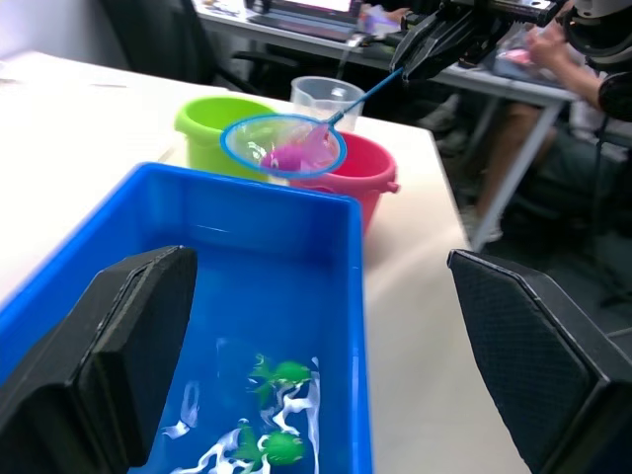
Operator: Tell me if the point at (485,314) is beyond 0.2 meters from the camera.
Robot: No
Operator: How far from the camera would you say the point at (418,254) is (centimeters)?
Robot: Depth: 43.6 centimeters.
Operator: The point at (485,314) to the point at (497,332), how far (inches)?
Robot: Best guess: 0.2 inches.
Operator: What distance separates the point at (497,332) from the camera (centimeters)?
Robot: About 7.8 centimeters from the camera.
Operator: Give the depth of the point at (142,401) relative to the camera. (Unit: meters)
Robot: Around 0.064 meters.
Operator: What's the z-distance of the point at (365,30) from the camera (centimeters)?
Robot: The point at (365,30) sits about 133.7 centimeters away.
